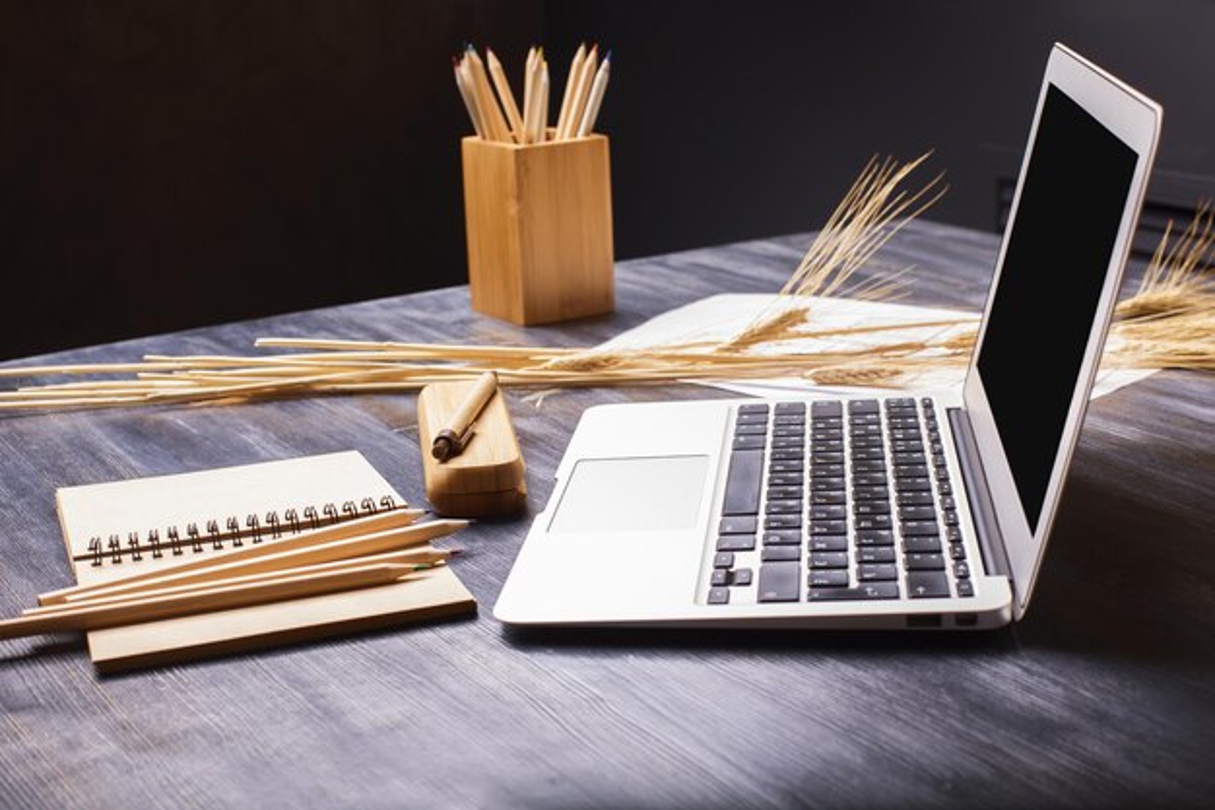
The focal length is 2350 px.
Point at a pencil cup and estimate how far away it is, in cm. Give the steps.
Location: (538, 230)
Edge pixels: (530, 144), (548, 321)
Apparent size = √((548 − 530)² + (321 − 144)²) = 178 px
True size ≈ 10.4 cm
Distance = focal length × true size / apparent size = 2350 × 10.4 / 178 = 137.3 cm
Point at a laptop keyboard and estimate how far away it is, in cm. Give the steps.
Location: (839, 506)
Edge pixels: (722, 507), (955, 504)
Apparent size = √((955 − 722)² + (507 − 504)²) = 233 px
True size ≈ 9.5 cm
Distance = focal length × true size / apparent size = 2350 × 9.5 / 233 = 95.8 cm
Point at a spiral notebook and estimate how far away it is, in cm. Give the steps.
Location: (220, 529)
Edge pixels: (68, 548), (460, 583)
Apparent size = √((460 − 68)² + (583 − 548)²) = 394 px
True size ≈ 16.9 cm
Distance = focal length × true size / apparent size = 2350 × 16.9 / 394 = 100.8 cm
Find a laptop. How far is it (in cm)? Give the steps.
Location: (868, 459)
Edge pixels: (507, 622), (1159, 133)
Apparent size = √((1159 − 507)² + (622 − 133)²) = 815 px
True size ≈ 32.9 cm
Distance = focal length × true size / apparent size = 2350 × 32.9 / 815 = 94.9 cm
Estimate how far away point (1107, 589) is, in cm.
92.4
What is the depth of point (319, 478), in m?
1.07
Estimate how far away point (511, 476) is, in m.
1.03
